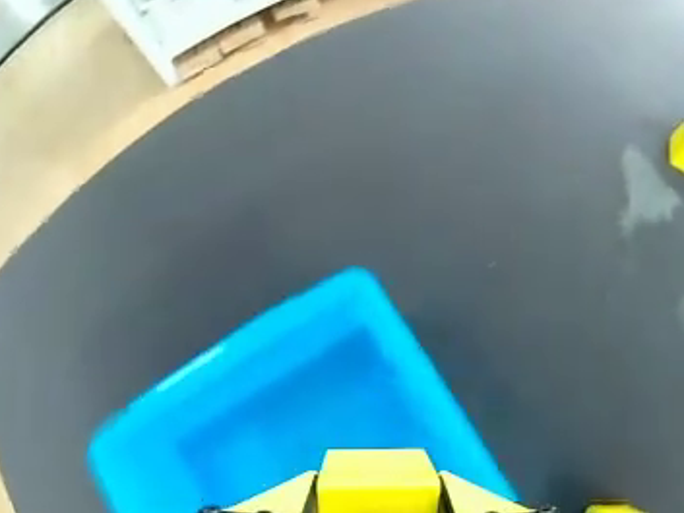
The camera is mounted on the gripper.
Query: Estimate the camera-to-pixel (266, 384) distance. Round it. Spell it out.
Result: Twenty-two centimetres.
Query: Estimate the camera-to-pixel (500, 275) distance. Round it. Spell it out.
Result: Twenty-three centimetres.
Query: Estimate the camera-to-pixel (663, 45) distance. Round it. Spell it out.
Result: Twenty-eight centimetres.
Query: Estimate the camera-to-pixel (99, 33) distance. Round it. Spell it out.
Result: One hundred sixty centimetres.
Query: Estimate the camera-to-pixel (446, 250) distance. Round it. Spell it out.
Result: Twenty-four centimetres.
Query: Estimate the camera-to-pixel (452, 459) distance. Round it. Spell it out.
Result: Twenty centimetres.
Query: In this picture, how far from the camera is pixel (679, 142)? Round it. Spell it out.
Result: Twenty-three centimetres.
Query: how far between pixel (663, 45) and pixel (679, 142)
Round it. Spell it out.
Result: Sixteen centimetres.
